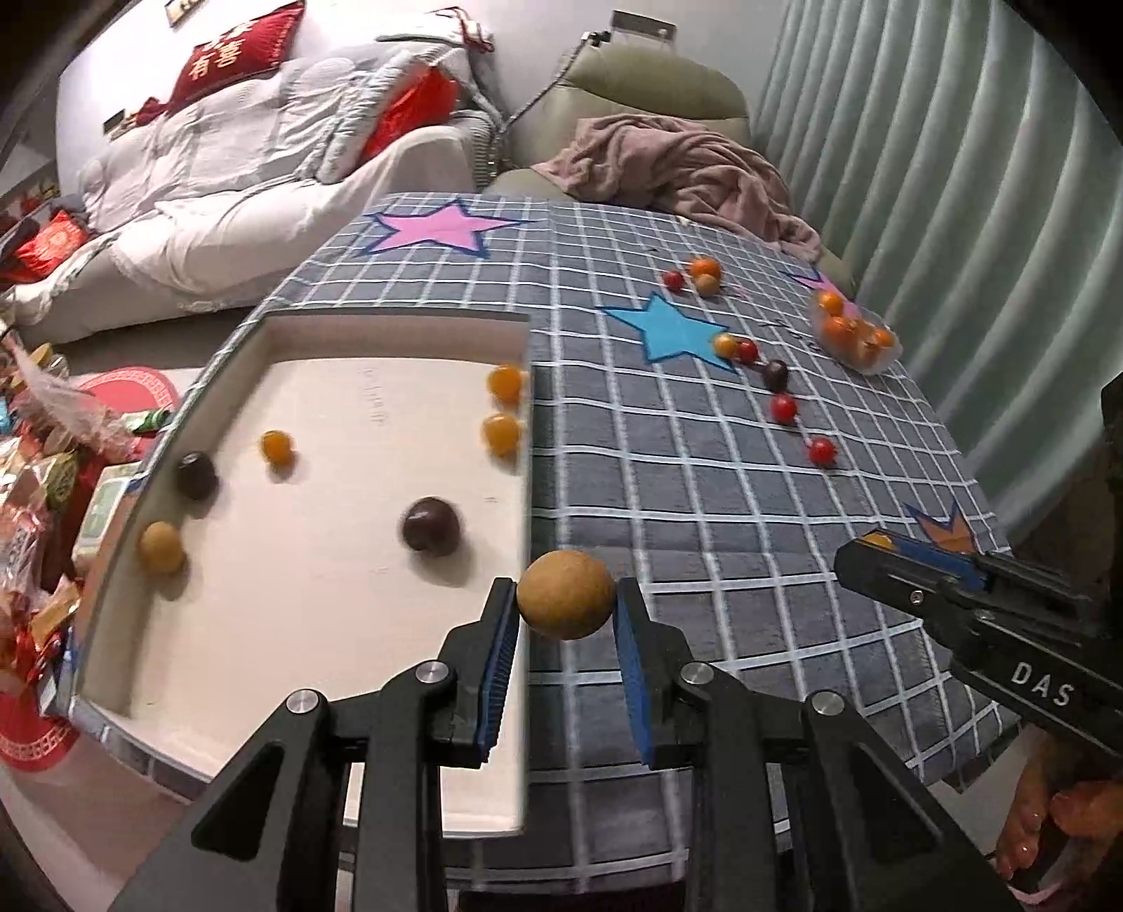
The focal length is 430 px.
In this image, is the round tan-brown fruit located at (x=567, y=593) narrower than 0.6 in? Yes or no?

No.

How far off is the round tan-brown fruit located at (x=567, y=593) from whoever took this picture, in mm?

Approximately 106 mm.

